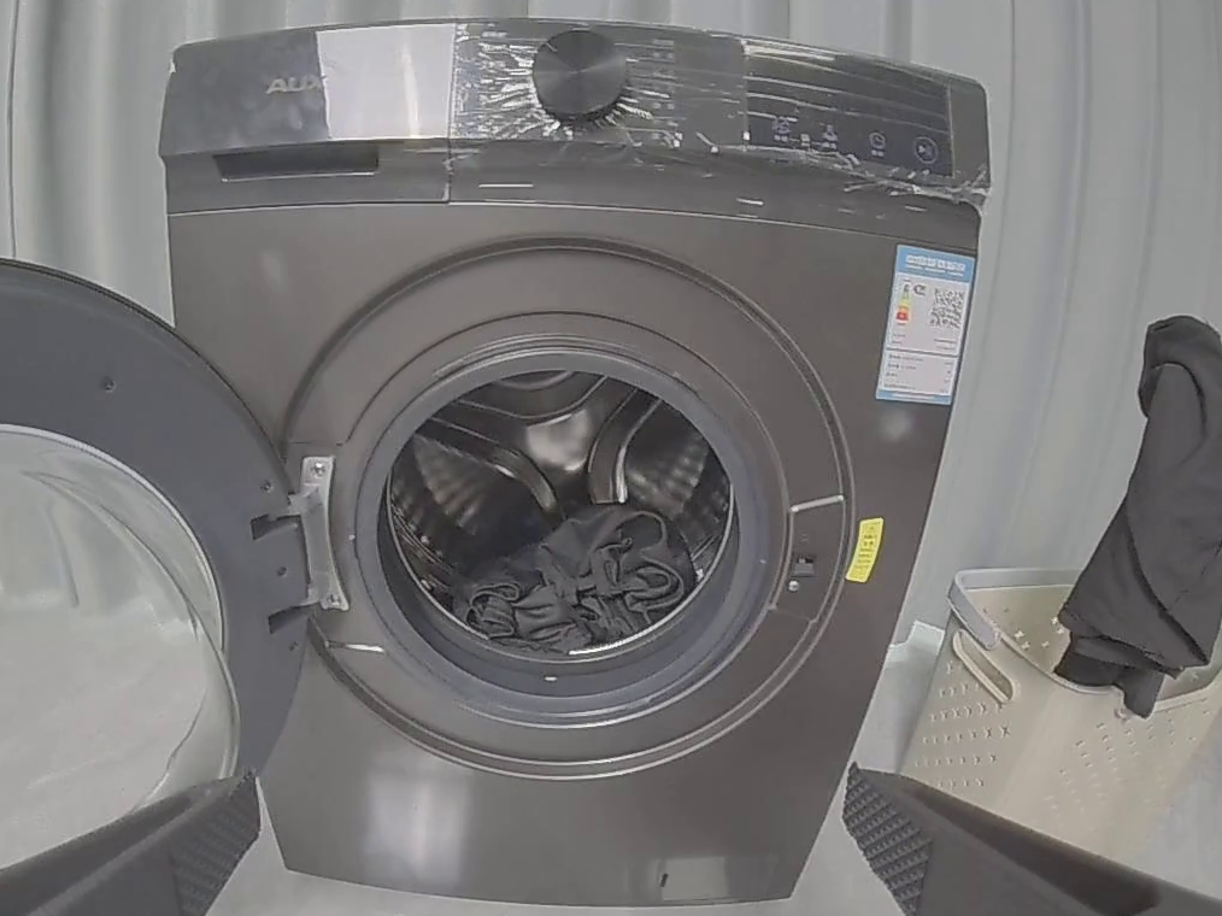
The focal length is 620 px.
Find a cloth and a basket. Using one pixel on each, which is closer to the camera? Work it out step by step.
Cloth: pixel (606, 574), depth ≈ 66.5 cm
Basket: pixel (1049, 753), depth ≈ 49.9 cm
Compare the depths: 49.9 < 66.5
Closer to the camera: basket
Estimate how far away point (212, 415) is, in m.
0.369
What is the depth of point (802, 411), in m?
0.435
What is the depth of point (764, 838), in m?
0.573
